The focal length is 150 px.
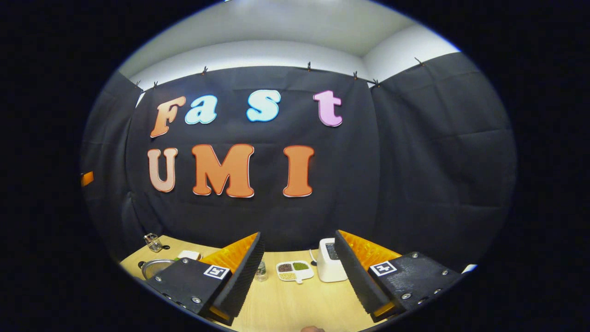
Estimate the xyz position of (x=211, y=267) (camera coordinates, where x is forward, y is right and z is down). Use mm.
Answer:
(61, -53, 70)

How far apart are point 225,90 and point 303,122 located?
0.564m

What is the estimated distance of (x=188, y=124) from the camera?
26.10 inches

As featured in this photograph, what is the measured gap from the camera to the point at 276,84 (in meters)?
0.795

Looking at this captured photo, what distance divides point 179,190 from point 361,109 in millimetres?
1333

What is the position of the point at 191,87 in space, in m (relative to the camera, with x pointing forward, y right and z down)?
(0.683, -0.747, -0.667)

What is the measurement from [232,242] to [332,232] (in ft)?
1.970

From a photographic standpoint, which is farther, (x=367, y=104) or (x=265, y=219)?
(x=367, y=104)

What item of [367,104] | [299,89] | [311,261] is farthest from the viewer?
[367,104]

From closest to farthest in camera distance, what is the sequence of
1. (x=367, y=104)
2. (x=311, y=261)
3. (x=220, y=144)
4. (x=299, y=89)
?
(x=311, y=261)
(x=220, y=144)
(x=299, y=89)
(x=367, y=104)

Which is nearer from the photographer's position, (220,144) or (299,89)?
(220,144)

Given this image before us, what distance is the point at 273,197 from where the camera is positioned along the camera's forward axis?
0.757m

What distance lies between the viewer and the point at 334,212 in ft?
2.662

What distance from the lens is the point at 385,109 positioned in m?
0.872

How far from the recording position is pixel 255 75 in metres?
0.775

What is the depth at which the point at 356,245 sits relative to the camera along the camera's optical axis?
0.344 ft

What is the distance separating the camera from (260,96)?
30.08 inches

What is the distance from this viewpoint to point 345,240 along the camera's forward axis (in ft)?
0.381

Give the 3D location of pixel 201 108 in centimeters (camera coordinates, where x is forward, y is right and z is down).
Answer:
(69.0, -57.3, -42.3)

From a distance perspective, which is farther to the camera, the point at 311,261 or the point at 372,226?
the point at 372,226

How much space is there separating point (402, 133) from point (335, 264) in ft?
2.969

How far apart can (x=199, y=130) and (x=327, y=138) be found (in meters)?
0.744

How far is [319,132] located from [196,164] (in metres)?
0.727
